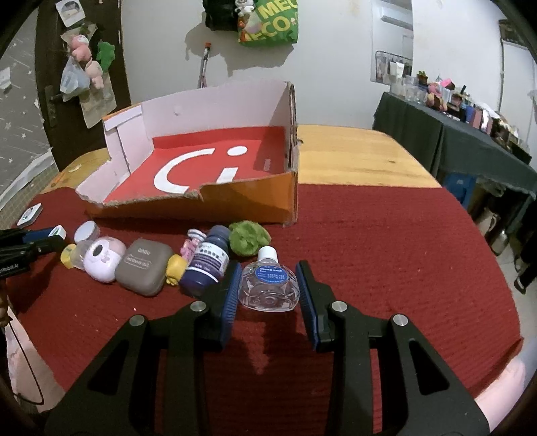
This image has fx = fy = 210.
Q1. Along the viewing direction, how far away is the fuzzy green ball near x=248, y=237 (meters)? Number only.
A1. 0.153

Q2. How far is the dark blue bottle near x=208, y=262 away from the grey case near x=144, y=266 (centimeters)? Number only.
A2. 5.6

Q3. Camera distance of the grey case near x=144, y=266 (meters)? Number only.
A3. 0.138

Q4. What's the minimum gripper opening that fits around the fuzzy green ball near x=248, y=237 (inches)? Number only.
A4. 1.3

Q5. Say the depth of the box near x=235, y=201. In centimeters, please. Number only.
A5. 16.5

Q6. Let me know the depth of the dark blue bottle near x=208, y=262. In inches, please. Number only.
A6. 5.3

